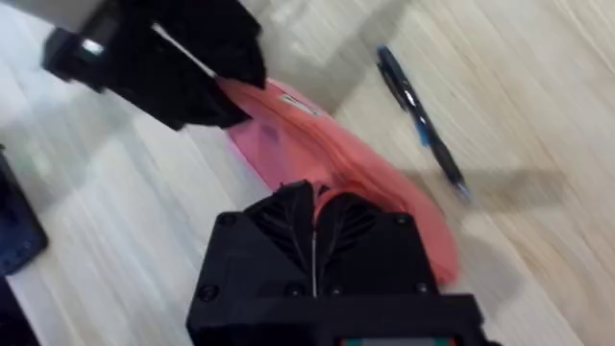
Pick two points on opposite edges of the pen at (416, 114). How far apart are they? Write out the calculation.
Real size ≈ 14.6 cm
Edges: (378, 48), (466, 199)
Size in the image = √((466 - 378)² + (199 - 48)²) = 175 px
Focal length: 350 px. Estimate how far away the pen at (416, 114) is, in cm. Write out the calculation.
Depth = focal length × real size / size in the image = 350 × 14.6 / 175 = 29.2 cm
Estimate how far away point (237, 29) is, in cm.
21.0
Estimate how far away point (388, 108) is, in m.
0.305
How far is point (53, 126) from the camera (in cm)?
37.4
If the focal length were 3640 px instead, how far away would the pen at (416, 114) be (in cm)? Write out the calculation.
Depth = focal length × real size / size in the image = 3640 × 14.6 / 175 = 303.7 cm
